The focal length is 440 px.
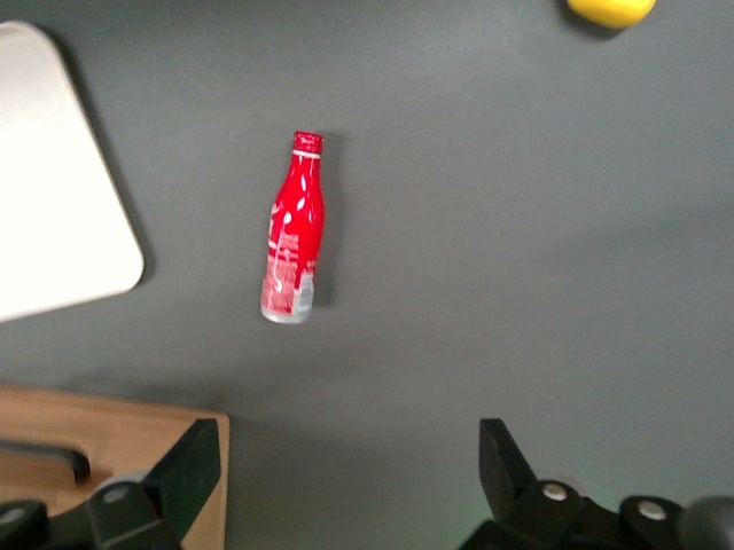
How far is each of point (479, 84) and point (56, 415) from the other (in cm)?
57.5

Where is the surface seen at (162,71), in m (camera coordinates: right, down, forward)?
(-0.201, -0.196, 0.420)

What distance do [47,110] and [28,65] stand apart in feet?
0.133

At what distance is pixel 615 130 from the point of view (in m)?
0.436

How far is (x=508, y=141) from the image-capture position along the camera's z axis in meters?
0.439

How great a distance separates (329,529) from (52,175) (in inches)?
21.18

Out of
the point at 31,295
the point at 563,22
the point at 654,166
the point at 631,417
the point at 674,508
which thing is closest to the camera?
the point at 674,508

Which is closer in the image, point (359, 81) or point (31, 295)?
point (359, 81)

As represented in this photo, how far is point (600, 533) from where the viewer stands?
90 mm

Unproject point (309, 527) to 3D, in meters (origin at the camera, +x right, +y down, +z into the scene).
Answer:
(-0.085, 0.338, 0.587)

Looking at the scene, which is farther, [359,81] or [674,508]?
[359,81]

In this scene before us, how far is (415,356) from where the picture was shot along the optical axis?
510mm

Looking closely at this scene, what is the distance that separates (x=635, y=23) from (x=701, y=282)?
28.2 centimetres

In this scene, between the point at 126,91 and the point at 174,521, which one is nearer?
the point at 174,521

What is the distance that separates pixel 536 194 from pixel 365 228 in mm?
180

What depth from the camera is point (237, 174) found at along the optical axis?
0.449 meters

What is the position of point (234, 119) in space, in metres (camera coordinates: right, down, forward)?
(-0.136, -0.154, 0.433)

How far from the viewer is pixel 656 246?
472 mm

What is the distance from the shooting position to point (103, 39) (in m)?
0.411

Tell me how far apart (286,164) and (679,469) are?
2.006 ft

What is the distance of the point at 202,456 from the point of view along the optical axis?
0.127 m

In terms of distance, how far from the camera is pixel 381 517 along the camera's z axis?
581mm

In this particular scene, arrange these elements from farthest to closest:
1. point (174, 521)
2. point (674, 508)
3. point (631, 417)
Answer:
point (631, 417) → point (174, 521) → point (674, 508)
